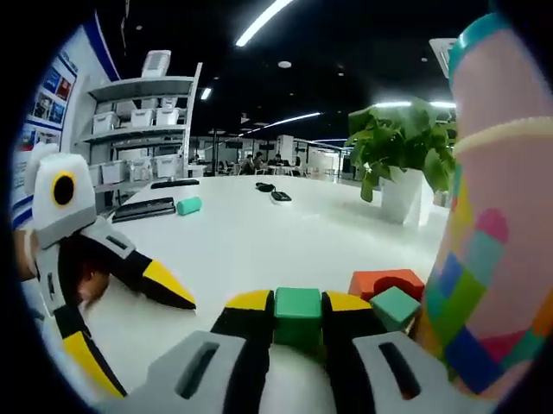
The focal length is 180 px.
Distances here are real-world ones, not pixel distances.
the point at x=205, y=305 / the point at x=418, y=253 distance: 28.4 centimetres
farther one between the point at x=404, y=142 and the point at x=418, y=253: the point at x=404, y=142
distance from the point at x=166, y=196 to the point at x=189, y=250: 46.2 centimetres
